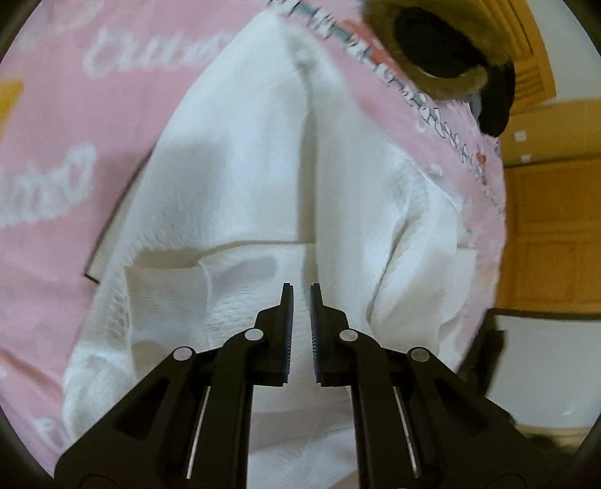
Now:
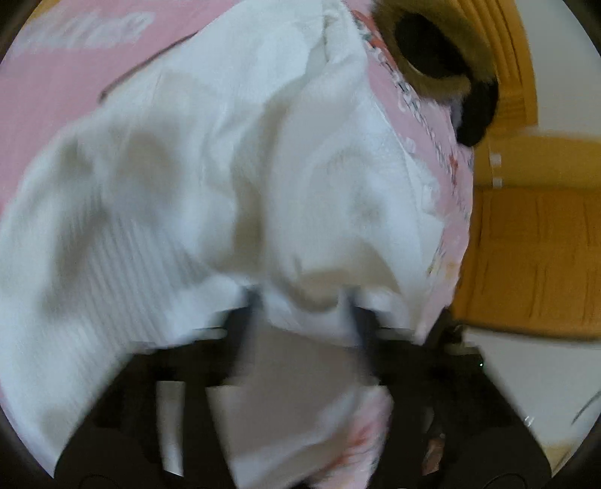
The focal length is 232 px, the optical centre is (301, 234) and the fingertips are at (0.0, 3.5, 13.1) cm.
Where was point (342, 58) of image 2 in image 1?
[335, 114]
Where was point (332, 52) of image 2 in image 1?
[322, 113]
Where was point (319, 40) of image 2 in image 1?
[307, 102]
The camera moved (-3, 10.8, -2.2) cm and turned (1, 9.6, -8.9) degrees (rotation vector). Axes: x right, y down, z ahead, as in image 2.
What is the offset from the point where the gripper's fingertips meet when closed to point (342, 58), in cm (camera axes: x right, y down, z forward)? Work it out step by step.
In image 1: (335, 114)
Lens distortion: too large to triangulate
Depth ≈ 19.6 cm
Right of the camera ≈ 4.5 cm
Down from the camera ≈ -19.2 cm
Offset = (right, down, depth) - fingertips = (4.5, -19.2, 19.6) - (0.0, 3.5, 13.1) = (4.5, -22.7, 6.5) cm
Between the fingers? no
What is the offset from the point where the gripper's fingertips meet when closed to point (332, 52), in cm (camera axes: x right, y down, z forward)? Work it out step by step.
In image 1: (322, 113)
Lens distortion: too large to triangulate
Depth ≈ 19.1 cm
Right of the camera ≈ 3.4 cm
Down from the camera ≈ -19.7 cm
Offset = (right, down, depth) - fingertips = (3.4, -19.7, 19.1) - (0.0, 3.5, 13.1) = (3.4, -23.2, 6.0) cm
Between the fingers? no
